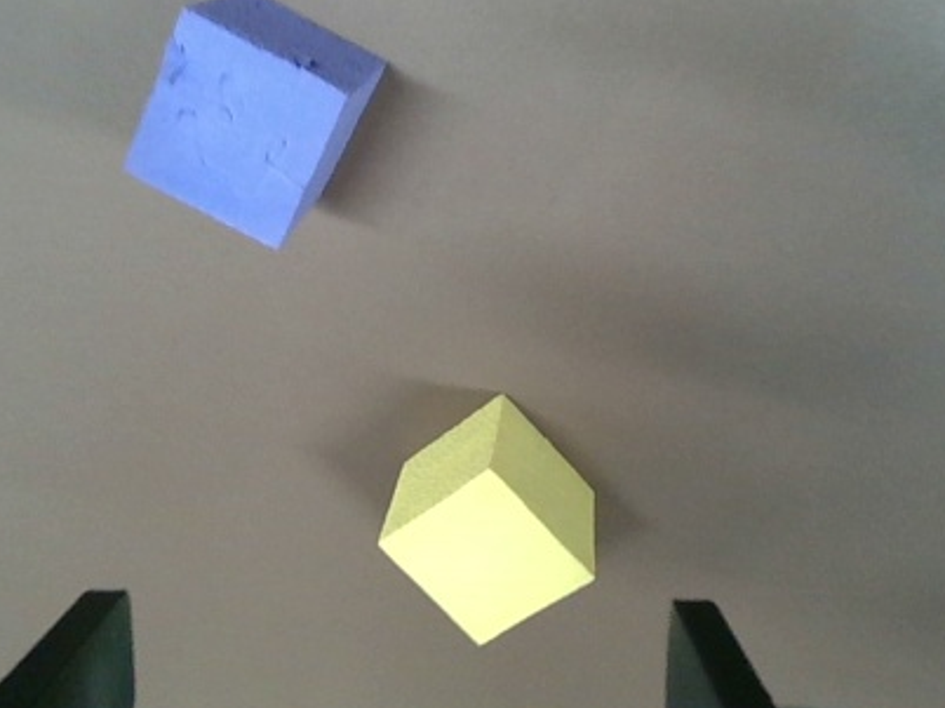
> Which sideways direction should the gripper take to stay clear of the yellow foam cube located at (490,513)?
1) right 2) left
2)
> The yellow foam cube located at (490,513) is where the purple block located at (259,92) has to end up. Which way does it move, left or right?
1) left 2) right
2)
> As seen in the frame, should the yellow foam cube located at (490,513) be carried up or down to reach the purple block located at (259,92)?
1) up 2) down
1)
